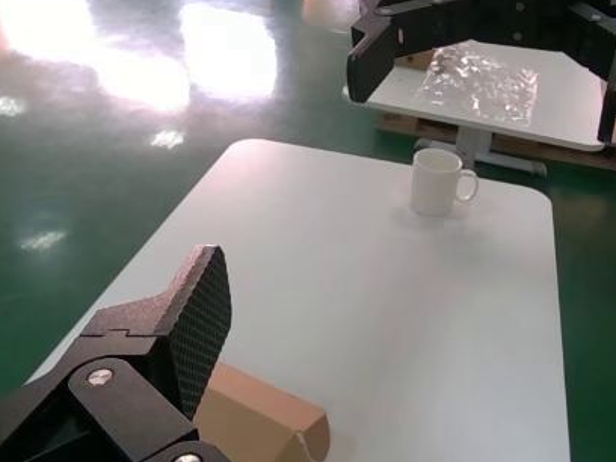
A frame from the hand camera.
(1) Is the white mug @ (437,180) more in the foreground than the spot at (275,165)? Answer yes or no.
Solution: yes
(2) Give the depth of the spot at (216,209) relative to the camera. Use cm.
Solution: about 89 centimetres
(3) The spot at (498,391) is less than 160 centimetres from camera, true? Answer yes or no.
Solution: yes
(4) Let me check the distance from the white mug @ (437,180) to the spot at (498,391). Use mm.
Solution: about 301 millimetres
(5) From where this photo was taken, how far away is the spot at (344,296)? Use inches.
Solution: about 30 inches
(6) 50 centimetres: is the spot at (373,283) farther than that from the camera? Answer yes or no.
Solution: yes
